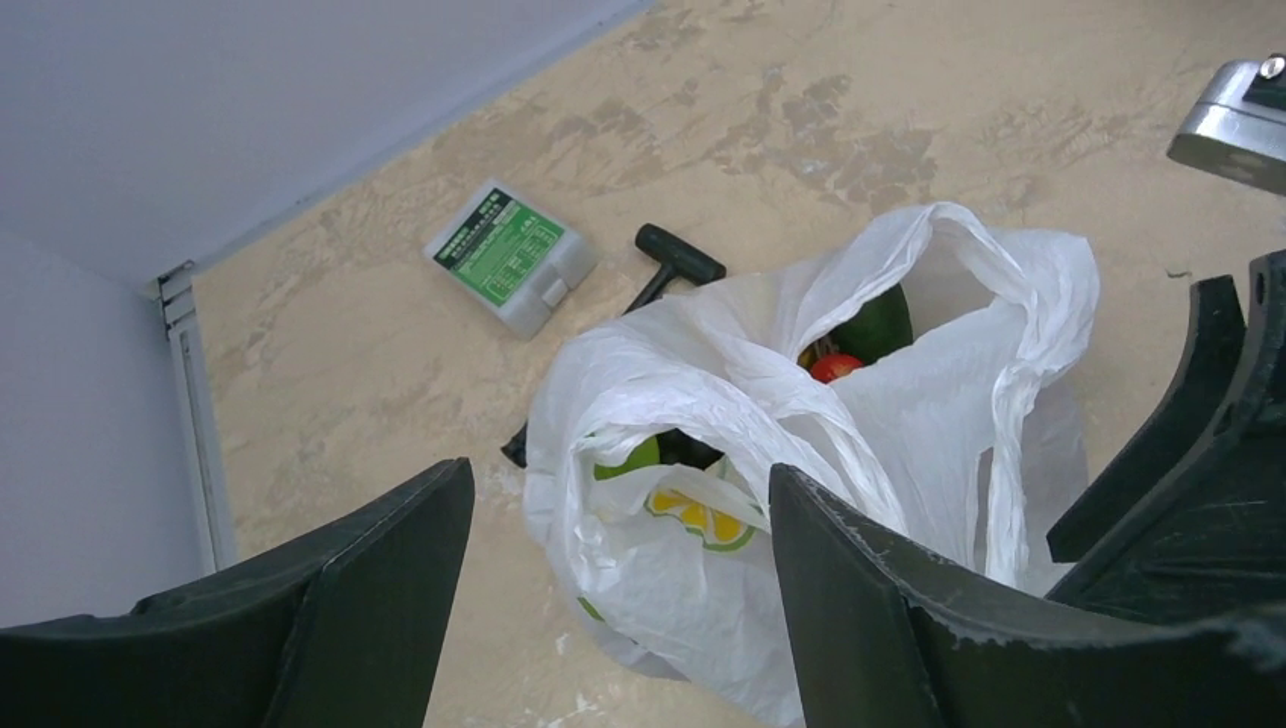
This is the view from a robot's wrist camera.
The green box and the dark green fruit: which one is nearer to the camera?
The dark green fruit.
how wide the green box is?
10.9 cm.
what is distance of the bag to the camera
23.7 cm.
